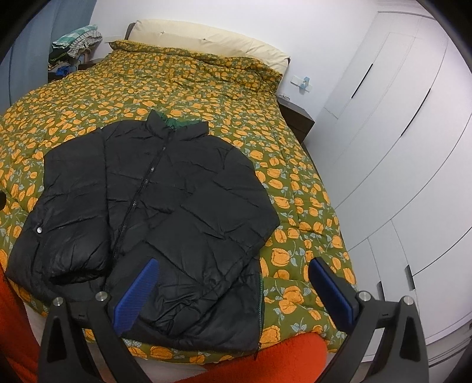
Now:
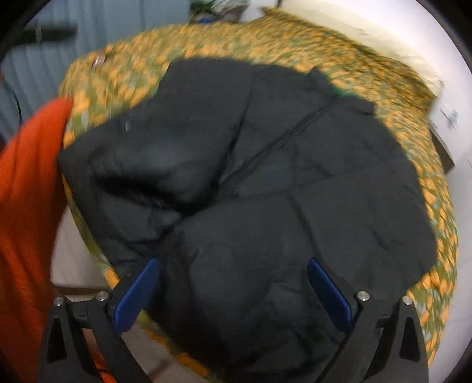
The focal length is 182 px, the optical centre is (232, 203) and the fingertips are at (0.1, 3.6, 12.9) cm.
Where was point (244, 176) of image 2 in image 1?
[122, 238]
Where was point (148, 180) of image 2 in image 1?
[80, 266]
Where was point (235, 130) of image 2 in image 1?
[106, 211]
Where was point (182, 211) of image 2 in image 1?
[103, 275]
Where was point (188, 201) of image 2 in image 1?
[103, 268]
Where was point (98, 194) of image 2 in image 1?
[51, 286]
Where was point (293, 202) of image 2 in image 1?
[150, 244]
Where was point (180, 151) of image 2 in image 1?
[86, 244]
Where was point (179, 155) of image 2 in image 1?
[87, 246]
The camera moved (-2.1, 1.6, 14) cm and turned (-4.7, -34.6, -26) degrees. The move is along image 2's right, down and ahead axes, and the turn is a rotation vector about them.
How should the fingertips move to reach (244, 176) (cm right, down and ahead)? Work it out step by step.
Same point in image 1: (122, 238)
Lens distortion: too large to triangulate
Estimated depth: about 18.3 cm
Right of the camera = (x - centre x) * depth / focal length = (244 - 232) * 18.3 / 182 = 1.2 cm
Down from the camera = (y - centre y) * depth / focal length = (176 - 203) * 18.3 / 182 = -2.7 cm
Offset = (right, down, depth) - fingertips = (1.2, -2.7, 18.3) - (0.1, 3.6, 12.9) = (1.1, -6.3, 5.4) cm
Would closing now pinch that exact spot? no
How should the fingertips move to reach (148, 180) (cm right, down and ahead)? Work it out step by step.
Same point in image 1: (80, 266)
Lens distortion: too large to triangulate
Estimated depth: about 13.7 cm
Right of the camera: about -6.8 cm
Down from the camera: about -1.9 cm
Offset = (right, down, depth) - fingertips = (-6.8, -1.9, 13.7) - (0.1, 3.6, 12.9) = (-6.9, -5.5, 0.8) cm
Would closing now pinch that exact spot? no
